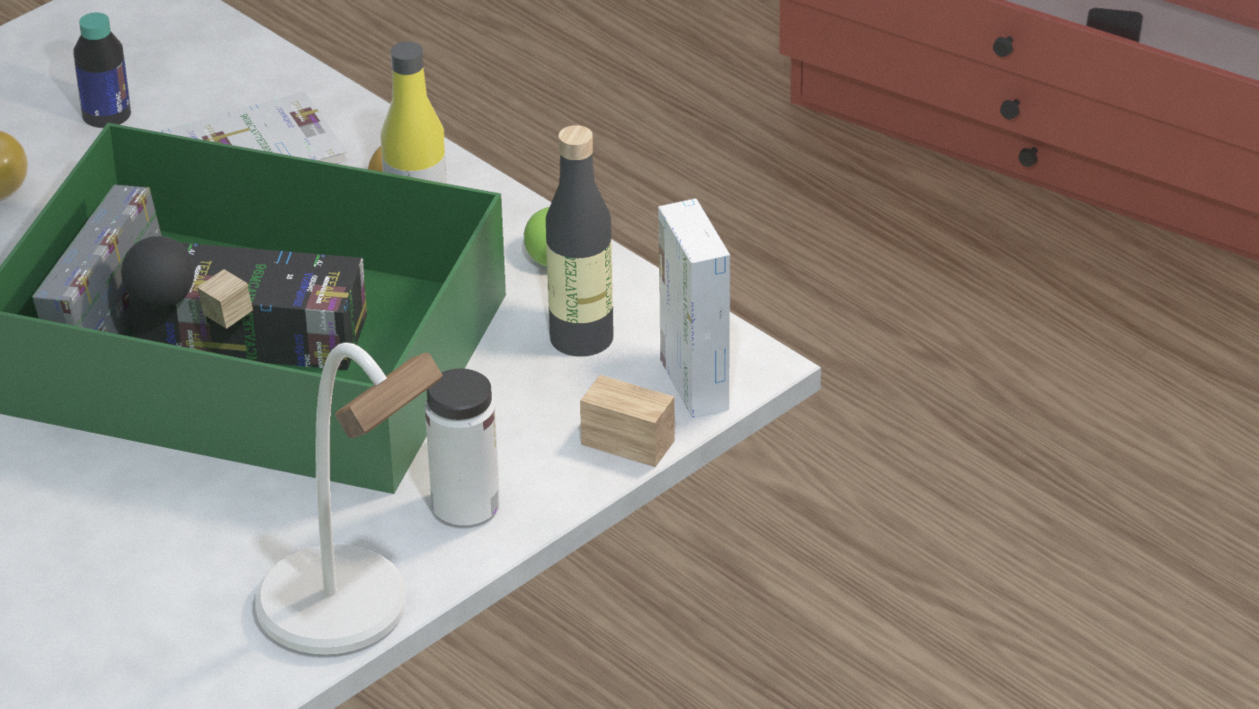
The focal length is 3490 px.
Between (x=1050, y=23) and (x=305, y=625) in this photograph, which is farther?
(x=1050, y=23)

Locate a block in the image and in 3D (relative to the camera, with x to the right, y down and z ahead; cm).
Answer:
(225,299), at (-36.6, -5.0, 315.9)

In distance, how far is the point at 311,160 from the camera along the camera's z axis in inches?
129.63

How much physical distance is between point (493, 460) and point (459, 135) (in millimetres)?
2123

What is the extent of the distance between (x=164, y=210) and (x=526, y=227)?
0.357 m

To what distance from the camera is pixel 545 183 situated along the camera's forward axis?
5015mm

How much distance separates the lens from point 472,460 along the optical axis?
3.014m

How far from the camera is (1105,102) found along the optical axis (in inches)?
184.56

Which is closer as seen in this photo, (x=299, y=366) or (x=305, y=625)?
(x=305, y=625)

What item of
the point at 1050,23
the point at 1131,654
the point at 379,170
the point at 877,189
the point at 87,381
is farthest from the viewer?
the point at 877,189

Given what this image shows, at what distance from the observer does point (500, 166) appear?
505.1 cm

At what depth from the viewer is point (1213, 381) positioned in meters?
4.647

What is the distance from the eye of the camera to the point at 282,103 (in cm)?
355.7

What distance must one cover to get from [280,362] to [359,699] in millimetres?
1047

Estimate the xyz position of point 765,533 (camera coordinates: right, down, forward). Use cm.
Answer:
(17.3, 22.7, 442.4)

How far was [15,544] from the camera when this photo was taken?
120.36 inches

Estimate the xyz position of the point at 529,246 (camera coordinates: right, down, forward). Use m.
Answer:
(-0.096, -0.103, 3.332)

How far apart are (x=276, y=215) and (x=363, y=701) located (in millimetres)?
1017
